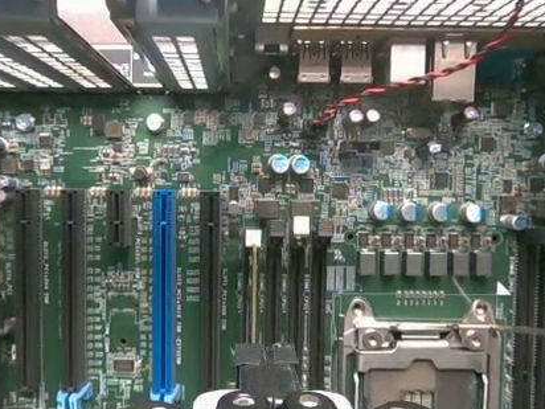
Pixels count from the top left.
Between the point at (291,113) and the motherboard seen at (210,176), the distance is 0.047 meters.
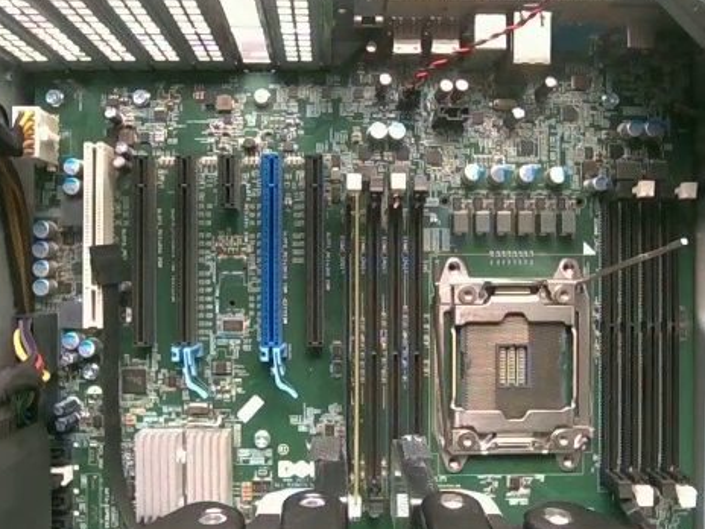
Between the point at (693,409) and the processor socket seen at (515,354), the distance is 0.095 meters.
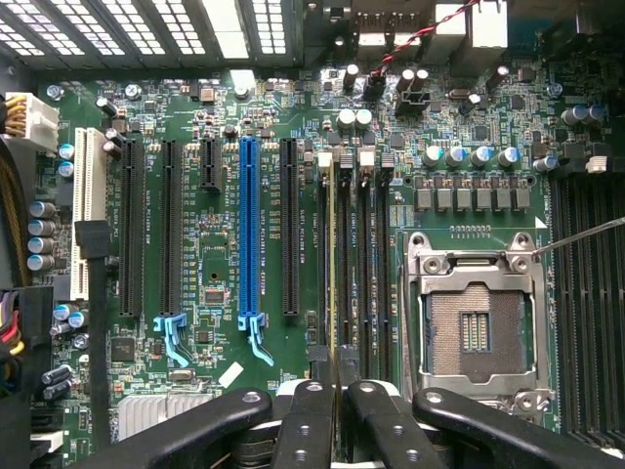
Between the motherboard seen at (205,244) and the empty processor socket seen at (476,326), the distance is 0.149 meters.
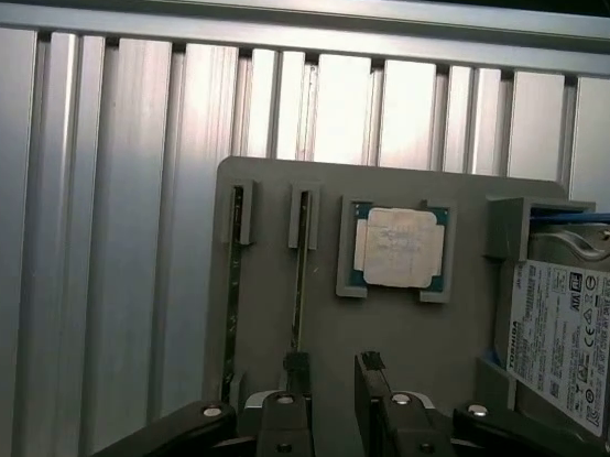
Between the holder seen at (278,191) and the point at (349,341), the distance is 0.097 meters.
